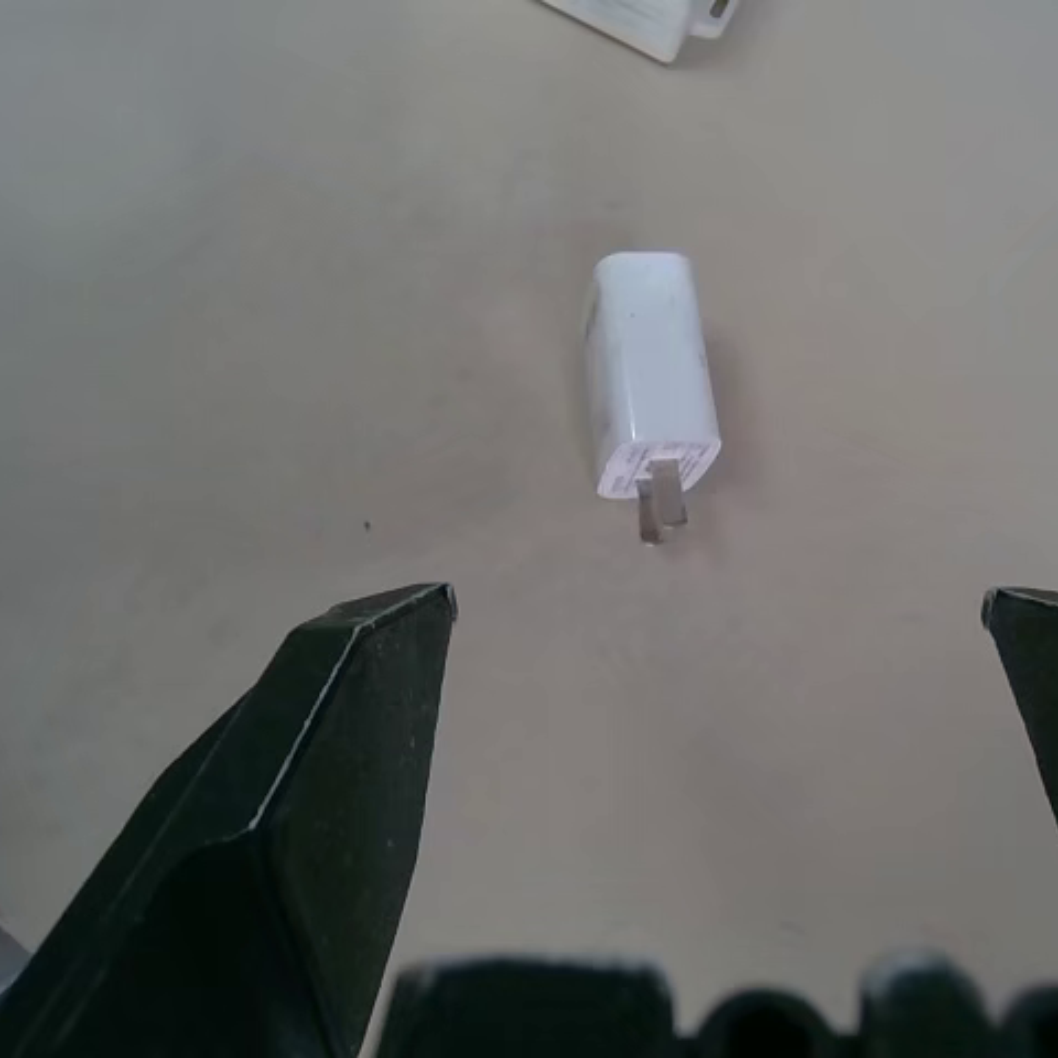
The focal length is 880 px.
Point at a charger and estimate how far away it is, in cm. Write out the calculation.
Location: (651, 397)
Endpoints: (636, 252), (665, 526)
Size in pixels = √((665 - 636)² + (526 - 252)²) = 276 px
Actual size ≈ 6.5 cm
Distance from the camera = focal length · actual size / size in pixels = 880 · 6.5 / 276 = 20.7 cm
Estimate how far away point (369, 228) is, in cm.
22.5
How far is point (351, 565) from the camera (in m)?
0.202
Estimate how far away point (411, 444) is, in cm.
21.4
